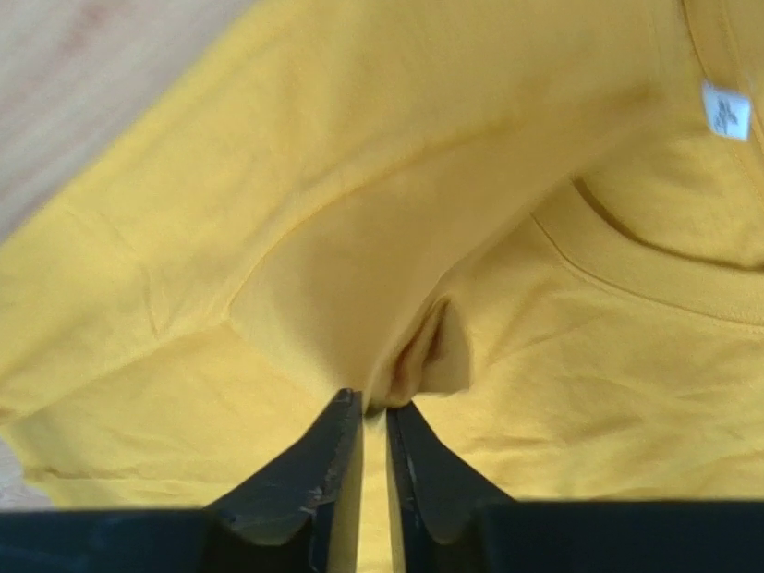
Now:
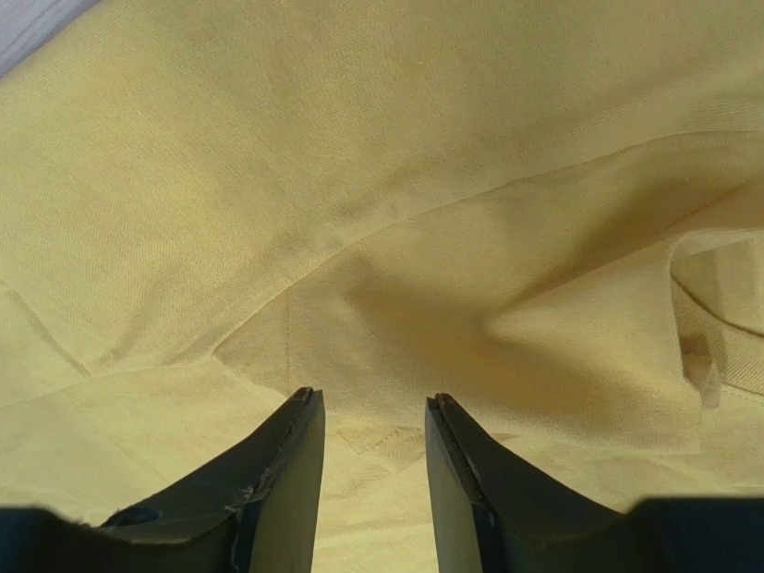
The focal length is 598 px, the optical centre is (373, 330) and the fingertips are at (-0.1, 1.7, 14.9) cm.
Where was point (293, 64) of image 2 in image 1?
[299, 73]
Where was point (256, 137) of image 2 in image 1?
[268, 129]
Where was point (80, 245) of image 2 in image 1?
[175, 220]
